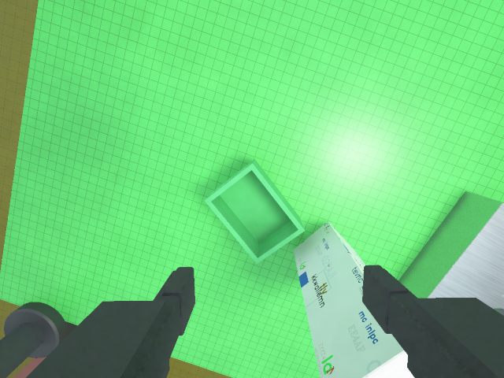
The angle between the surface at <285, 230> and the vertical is 1 degree.
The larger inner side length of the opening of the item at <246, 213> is 9 cm.
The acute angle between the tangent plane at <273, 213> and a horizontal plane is 0 degrees.
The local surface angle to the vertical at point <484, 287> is 90 degrees.
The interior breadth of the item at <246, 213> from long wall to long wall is 6 cm.
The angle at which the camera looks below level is 78 degrees.
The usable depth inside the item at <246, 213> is 5 cm.
